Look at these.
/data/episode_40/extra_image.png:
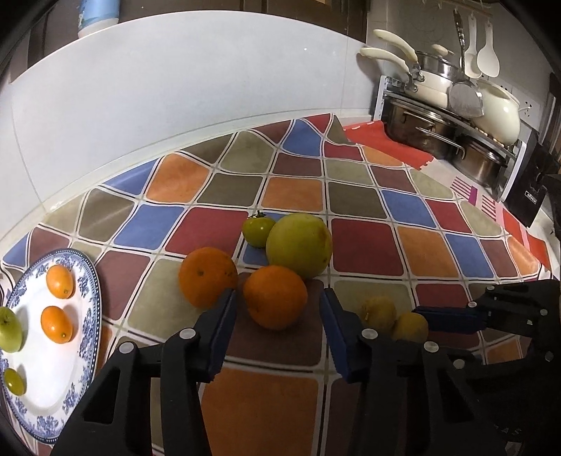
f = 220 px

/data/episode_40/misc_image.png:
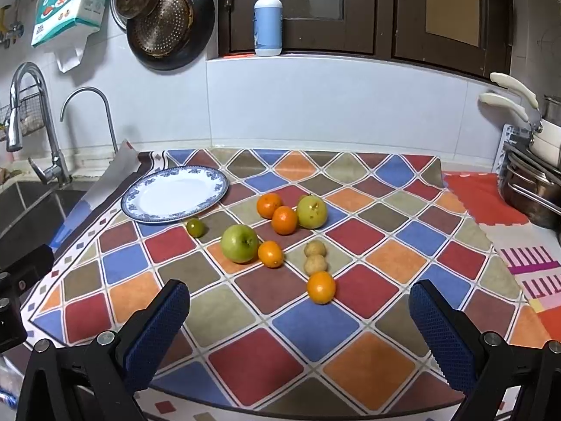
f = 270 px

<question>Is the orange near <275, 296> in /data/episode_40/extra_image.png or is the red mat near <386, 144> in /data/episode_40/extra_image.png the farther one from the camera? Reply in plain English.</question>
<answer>It's the red mat.</answer>
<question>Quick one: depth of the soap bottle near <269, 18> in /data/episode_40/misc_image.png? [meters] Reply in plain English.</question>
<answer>I'd say 0.45 metres.</answer>
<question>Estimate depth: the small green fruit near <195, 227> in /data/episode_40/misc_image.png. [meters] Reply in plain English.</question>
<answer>Its depth is about 0.37 metres.</answer>
